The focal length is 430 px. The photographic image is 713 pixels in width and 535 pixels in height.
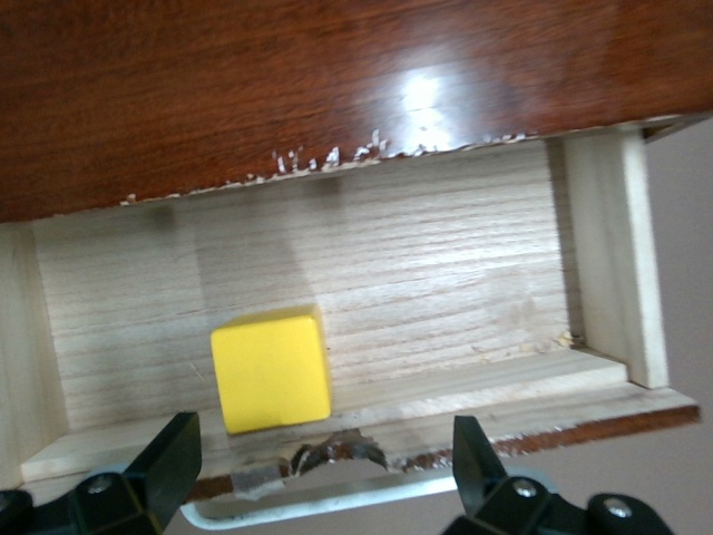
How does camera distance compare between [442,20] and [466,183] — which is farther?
[466,183]

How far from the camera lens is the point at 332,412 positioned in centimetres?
21.2

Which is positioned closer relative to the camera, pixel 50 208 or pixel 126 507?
pixel 126 507

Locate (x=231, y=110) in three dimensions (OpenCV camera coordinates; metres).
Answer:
(-0.048, -0.059, 0.160)

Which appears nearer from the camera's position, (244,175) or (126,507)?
(126,507)

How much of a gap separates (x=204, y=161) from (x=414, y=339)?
5.91 inches

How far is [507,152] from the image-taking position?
0.248 m

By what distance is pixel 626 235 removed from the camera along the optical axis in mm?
212

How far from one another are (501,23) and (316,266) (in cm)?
14.6

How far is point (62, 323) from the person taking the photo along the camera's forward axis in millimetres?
238

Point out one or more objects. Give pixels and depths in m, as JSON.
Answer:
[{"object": "block", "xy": [272, 371], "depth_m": 0.194}]

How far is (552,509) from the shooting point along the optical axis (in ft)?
0.326

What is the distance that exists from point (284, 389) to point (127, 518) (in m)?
0.104

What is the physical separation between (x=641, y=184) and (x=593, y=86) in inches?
2.59

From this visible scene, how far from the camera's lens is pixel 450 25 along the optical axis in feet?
0.538

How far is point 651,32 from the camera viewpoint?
0.556 feet

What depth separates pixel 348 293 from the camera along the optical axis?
0.807 ft

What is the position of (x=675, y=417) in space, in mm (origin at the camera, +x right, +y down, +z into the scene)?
(143, 67, 193)
